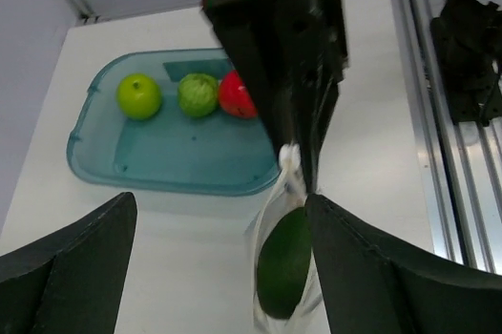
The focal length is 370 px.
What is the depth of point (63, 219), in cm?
64.2
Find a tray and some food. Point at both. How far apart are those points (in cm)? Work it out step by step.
Tray: pixel (218, 154), depth ≈ 61.7 cm
Food: pixel (138, 93), depth ≈ 63.2 cm
Gap across the image ≈ 16.9 cm
Depth gap = 63.2 - 61.7 = 1.5 cm
Total distance = √(gap across the image² + depth gap²) = √(16.9² + 1.5²) = 17.0 cm
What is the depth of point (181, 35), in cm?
76.5
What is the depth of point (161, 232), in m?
0.586
